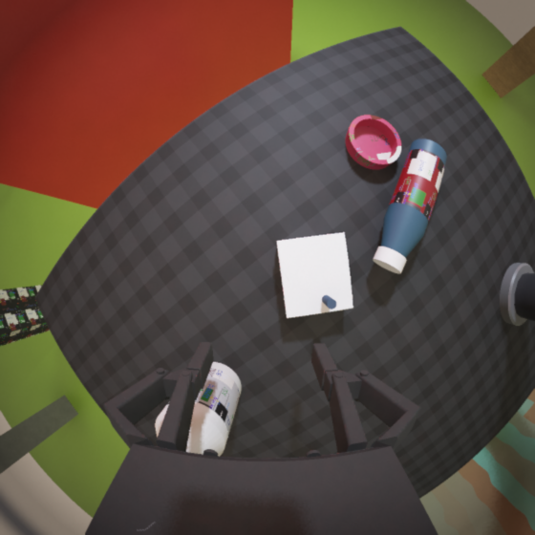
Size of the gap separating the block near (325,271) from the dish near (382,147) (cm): 8.1
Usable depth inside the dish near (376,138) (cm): 1.6
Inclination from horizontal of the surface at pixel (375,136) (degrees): 1
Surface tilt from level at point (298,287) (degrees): 0
